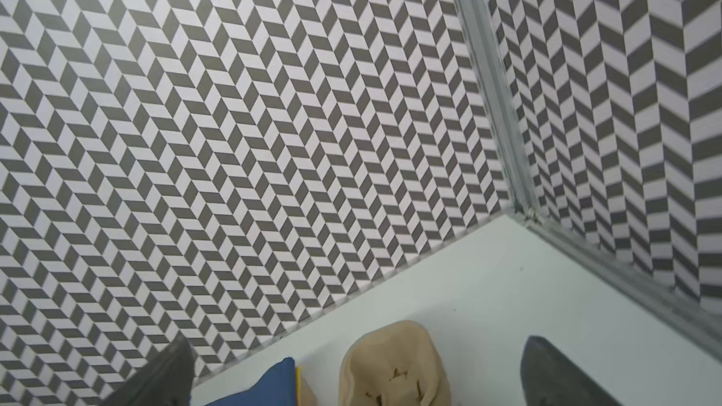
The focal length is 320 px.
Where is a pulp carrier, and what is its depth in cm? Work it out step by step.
Location: (395, 383)
Opposite edges: (339, 382), (448, 382)
Apparent size = 448 - 339 = 109 px
Physical size ~ 10.7 cm
Distance from the camera = focal length * physical size / apparent size = 320 * 10.7 / 109 = 31.4 cm
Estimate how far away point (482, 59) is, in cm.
49.5
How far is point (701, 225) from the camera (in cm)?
30.3
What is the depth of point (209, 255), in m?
0.52
